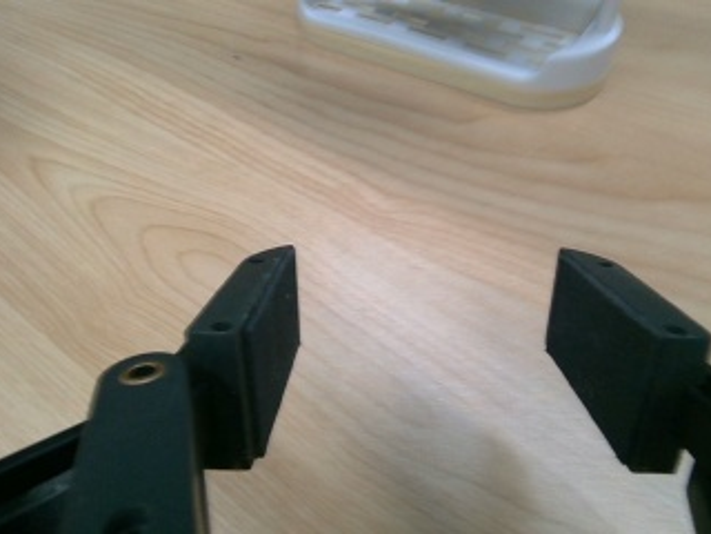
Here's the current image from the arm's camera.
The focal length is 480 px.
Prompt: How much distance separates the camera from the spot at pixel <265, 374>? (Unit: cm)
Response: 7.8 centimeters

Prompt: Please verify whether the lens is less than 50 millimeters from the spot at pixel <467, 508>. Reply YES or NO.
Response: NO

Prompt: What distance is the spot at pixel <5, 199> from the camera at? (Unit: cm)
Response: 20.2 centimeters

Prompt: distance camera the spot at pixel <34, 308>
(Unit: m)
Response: 0.166 meters

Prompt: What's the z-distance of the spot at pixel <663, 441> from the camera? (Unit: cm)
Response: 7.0 centimeters

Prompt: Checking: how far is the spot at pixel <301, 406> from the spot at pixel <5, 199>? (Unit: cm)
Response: 15.6 centimeters

